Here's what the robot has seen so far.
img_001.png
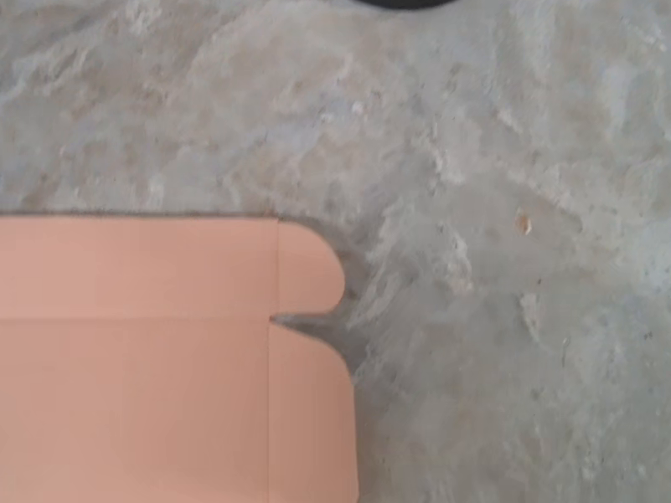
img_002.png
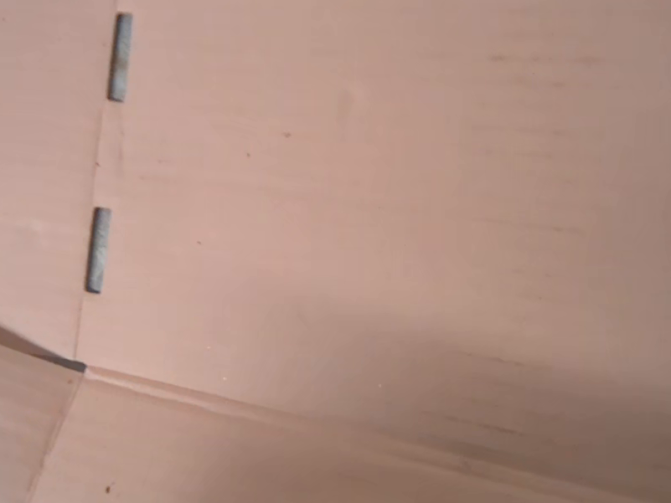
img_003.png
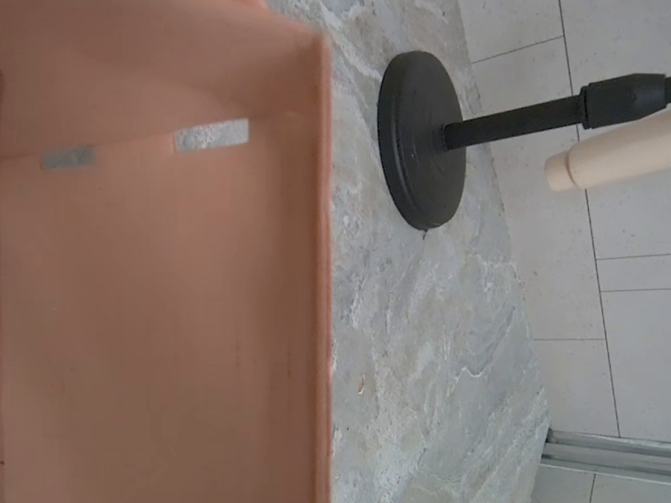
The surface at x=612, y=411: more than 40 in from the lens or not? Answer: No.
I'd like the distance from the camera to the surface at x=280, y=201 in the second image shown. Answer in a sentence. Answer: It's 5.0 in away.
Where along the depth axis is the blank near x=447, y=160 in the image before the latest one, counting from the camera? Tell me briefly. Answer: Approximately 4.7 in.
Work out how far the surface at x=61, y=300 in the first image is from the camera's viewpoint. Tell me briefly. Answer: About 9.2 in.
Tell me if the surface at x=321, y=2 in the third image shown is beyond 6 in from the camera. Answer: Yes.
